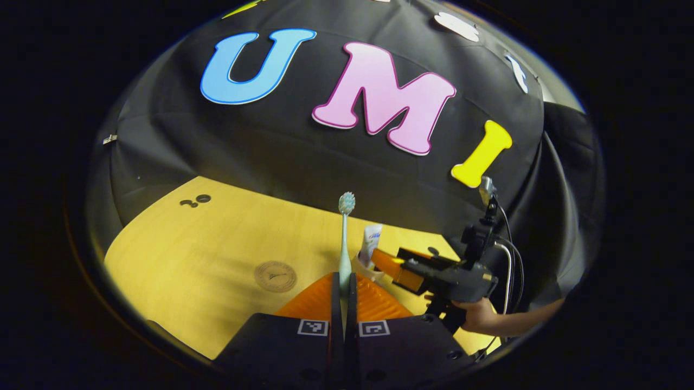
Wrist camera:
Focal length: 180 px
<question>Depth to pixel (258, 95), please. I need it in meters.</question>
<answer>~0.333 meters</answer>
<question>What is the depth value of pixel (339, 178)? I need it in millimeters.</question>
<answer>~531 millimeters</answer>
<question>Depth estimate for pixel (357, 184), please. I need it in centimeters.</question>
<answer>~55.0 centimeters</answer>
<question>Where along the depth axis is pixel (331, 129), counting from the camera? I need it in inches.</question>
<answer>~16.9 inches</answer>
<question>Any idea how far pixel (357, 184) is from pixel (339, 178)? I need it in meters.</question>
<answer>~0.063 meters</answer>
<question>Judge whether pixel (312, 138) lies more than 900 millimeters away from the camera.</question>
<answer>no</answer>
